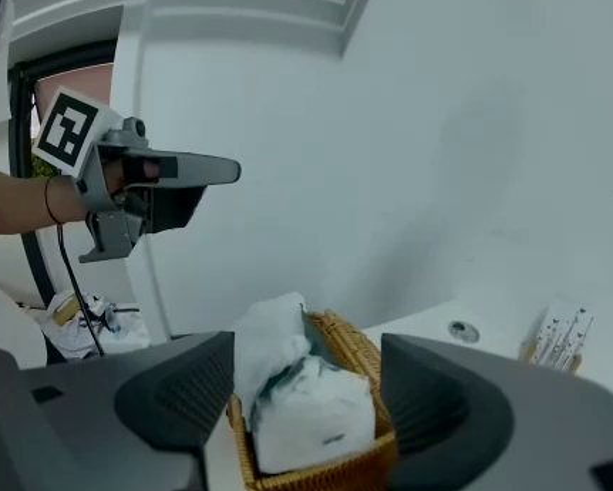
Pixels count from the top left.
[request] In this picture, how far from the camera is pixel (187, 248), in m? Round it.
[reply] 0.95 metres
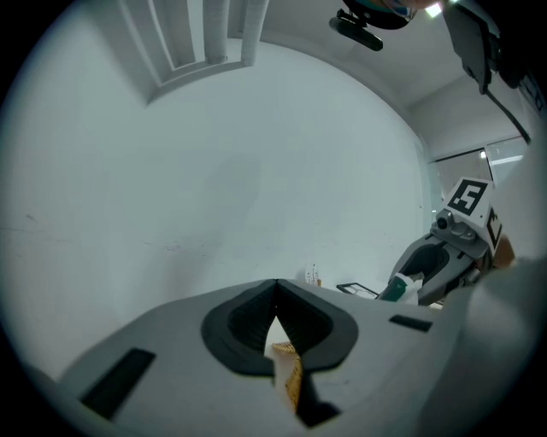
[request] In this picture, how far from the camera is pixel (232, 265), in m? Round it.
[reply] 0.47 metres
